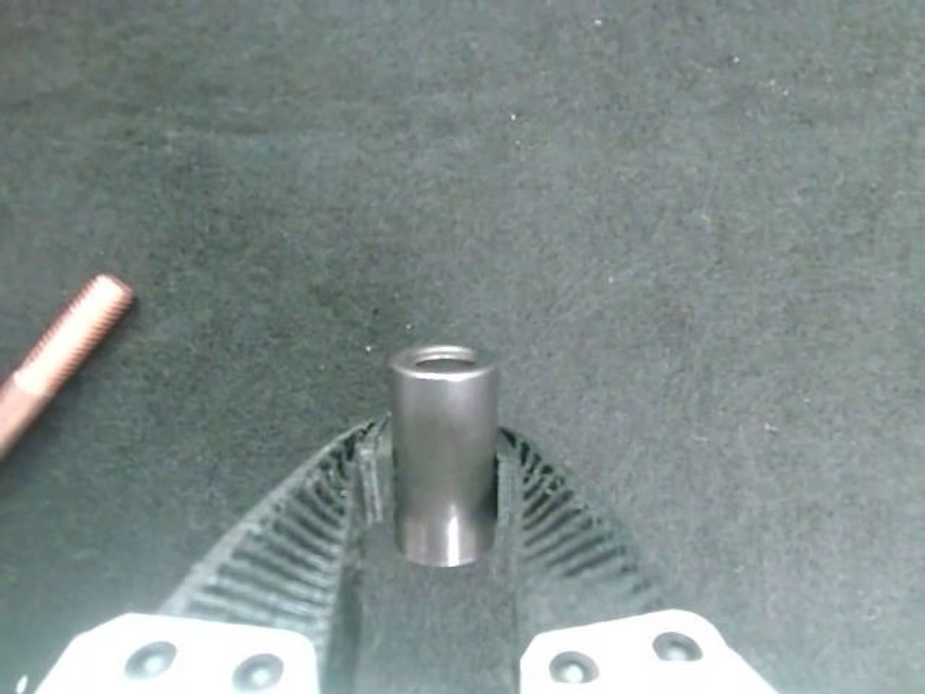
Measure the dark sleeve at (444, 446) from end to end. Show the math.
Actual span ≈ 3.8 cm
Edge pixels: (444, 346), (444, 566)
Span in the image = 566 − 346 = 220 px
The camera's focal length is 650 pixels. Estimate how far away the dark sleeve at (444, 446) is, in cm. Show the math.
Depth = focal length × actual span / span in the image = 650 × 3.8 / 220 = 11.2 cm
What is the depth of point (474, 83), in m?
0.162
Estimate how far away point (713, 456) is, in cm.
15.3
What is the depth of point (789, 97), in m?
0.155
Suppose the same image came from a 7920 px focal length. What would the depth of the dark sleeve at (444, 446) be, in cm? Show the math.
Depth = focal length × actual span / span in the image = 7920 × 3.8 / 220 = 136.8 cm
